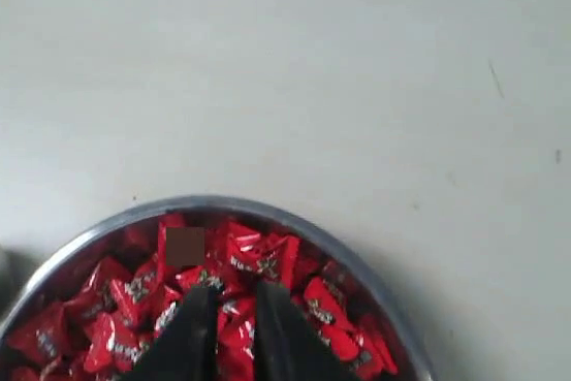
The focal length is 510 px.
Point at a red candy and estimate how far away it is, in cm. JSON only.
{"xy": [41, 339], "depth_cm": 27.2}
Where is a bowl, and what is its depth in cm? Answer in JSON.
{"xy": [60, 277], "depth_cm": 27.9}
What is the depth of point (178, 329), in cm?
9.2
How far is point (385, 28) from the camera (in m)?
0.339
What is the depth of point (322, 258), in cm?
26.0
